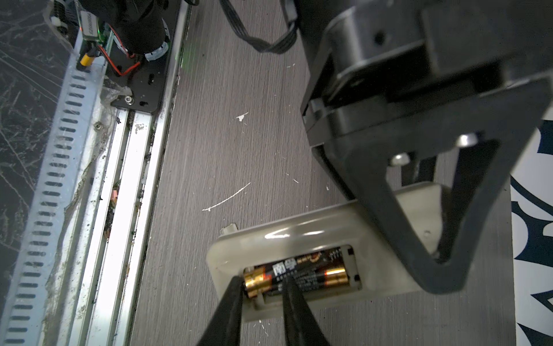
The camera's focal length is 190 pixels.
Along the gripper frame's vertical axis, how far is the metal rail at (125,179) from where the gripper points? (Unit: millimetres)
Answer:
down 35 millimetres
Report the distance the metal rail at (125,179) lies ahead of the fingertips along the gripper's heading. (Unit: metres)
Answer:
0.171 metres
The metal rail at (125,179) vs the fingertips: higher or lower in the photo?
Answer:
higher
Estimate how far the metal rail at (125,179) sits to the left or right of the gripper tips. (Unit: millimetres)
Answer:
left 183 millimetres
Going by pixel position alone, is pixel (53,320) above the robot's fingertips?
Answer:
no
